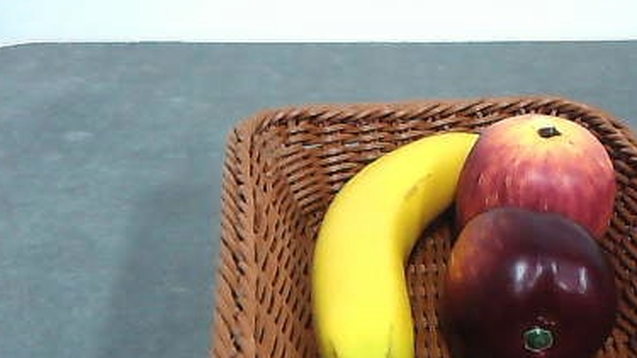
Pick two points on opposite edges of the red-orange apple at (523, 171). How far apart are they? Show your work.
Real span ≈ 6.5 cm
Endpoints: (464, 167), (616, 179)
Span in the image = √((616 − 464)² + (179 − 167)²) = 152 px
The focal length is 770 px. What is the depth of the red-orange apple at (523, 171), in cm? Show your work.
Distance from the camera = focal length × real span ÷ span in the image = 770 × 6.5 ÷ 152 = 32.9 cm
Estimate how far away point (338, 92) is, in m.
0.599
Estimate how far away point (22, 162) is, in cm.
48.2
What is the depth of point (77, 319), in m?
0.344
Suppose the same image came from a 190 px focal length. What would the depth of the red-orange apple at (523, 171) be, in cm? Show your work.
Distance from the camera = focal length × real span ÷ span in the image = 190 × 6.5 ÷ 152 = 8.1 cm
